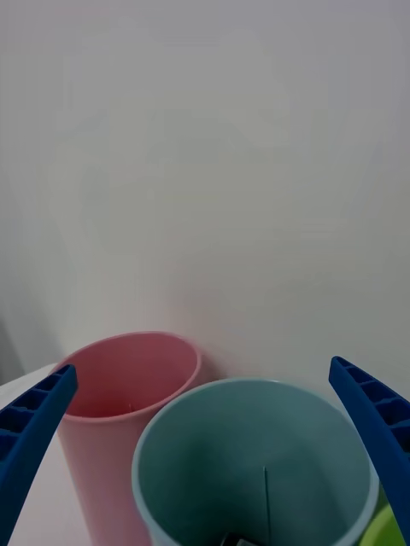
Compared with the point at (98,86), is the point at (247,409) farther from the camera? no
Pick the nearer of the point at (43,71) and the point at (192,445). point at (192,445)
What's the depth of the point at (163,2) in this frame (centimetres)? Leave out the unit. 31.1
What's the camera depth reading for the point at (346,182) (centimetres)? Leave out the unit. 23.9
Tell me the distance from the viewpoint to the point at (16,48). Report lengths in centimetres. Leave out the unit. 54.8
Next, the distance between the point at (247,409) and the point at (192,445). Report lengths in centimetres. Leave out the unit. 5.9
